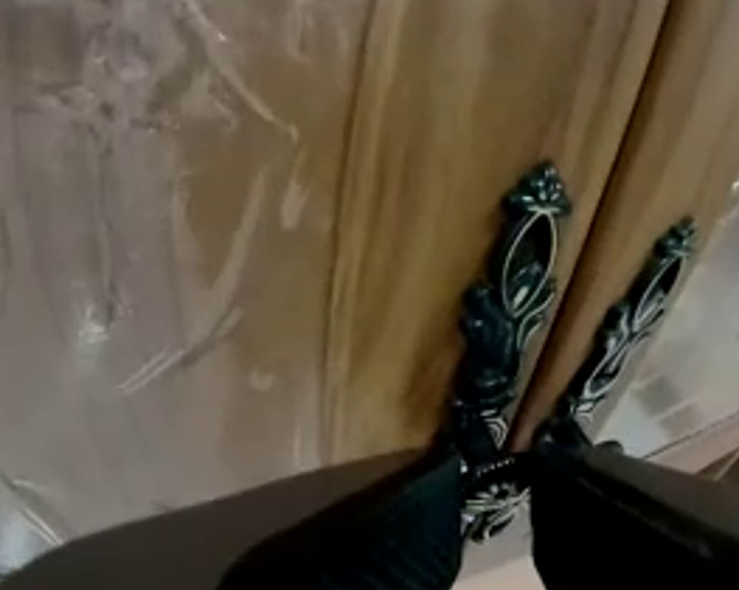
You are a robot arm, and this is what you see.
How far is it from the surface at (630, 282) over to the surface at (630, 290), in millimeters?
3 millimeters

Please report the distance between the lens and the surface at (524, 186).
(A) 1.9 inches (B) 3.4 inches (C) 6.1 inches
B

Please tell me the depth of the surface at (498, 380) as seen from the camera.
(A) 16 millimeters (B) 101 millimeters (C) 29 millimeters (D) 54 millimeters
B

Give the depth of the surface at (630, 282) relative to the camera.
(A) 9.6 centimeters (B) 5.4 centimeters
A

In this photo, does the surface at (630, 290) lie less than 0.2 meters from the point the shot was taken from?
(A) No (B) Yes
B

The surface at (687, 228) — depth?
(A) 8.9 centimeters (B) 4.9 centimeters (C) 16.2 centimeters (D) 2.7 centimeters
A

